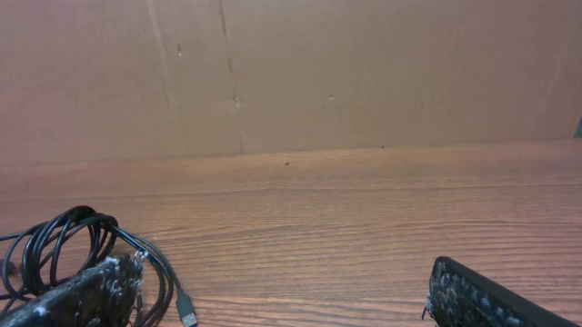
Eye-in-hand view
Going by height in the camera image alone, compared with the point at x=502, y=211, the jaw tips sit lower.
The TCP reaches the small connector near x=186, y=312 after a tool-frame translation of 10.2 cm left, 18.7 cm down and 13.1 cm forward.
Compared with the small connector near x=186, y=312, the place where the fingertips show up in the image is higher.
